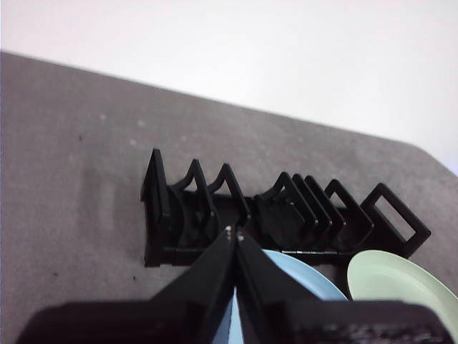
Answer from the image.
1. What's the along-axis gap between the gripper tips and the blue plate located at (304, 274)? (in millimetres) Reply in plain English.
For the fingertips to be even with the blue plate located at (304, 274), the arm must advance 227 mm.
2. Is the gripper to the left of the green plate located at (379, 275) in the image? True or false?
True
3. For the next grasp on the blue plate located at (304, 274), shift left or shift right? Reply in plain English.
From the hand's current position, the blue plate located at (304, 274) is to the right.
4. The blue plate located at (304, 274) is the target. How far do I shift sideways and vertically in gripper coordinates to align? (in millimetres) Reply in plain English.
The in-plane displacement from the gripper axis to the blue plate located at (304, 274) amounts to 85 mm right and 187 mm down.
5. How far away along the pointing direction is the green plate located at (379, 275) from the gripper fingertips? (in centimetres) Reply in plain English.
To be level with the green plate located at (379, 275), the gripper must still advance 28 cm.
